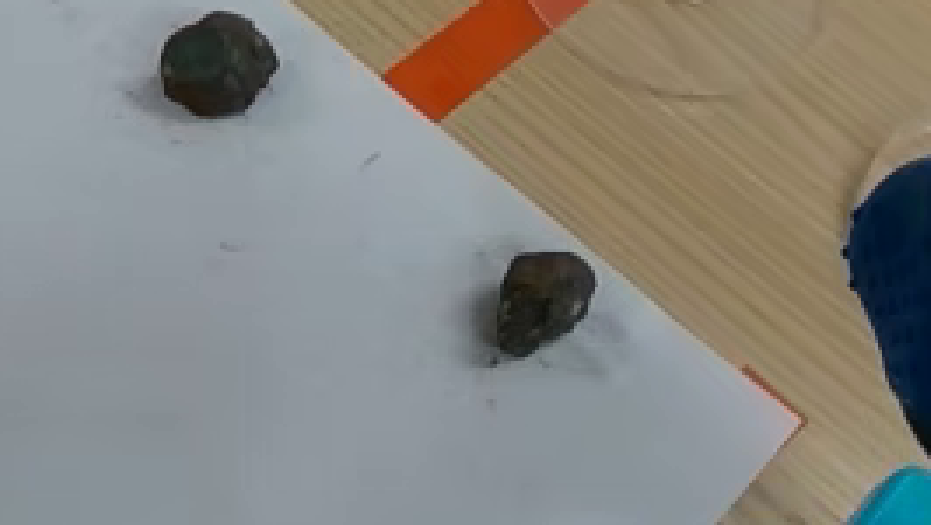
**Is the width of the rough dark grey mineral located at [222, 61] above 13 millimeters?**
yes

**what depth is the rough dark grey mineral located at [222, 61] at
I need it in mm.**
324 millimeters

